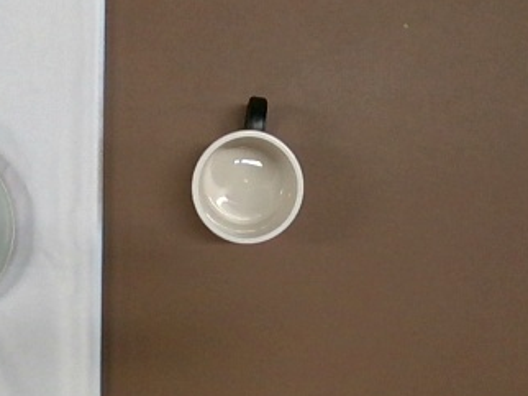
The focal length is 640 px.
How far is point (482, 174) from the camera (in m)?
0.608
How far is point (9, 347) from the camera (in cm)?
65.5
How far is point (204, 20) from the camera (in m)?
0.597
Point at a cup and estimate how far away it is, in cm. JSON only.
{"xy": [248, 184], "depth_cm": 61.1}
